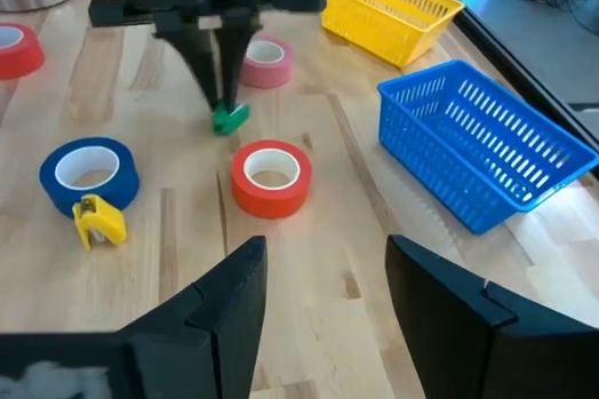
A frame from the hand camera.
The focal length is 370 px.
the red tape roll at (270,201) width across: 57 millimeters
